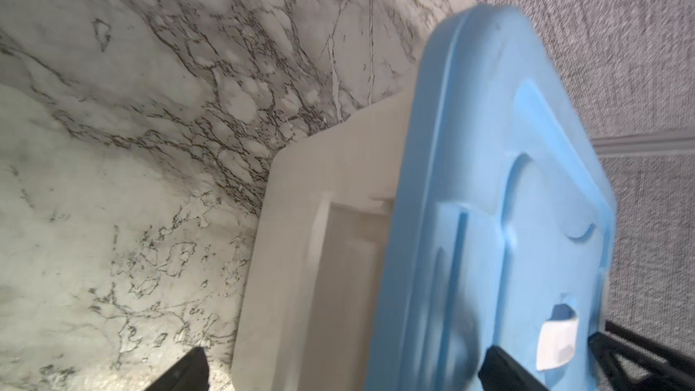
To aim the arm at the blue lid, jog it 6.5cm to the right and 3.1cm up.
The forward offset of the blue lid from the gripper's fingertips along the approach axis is 3.2cm.
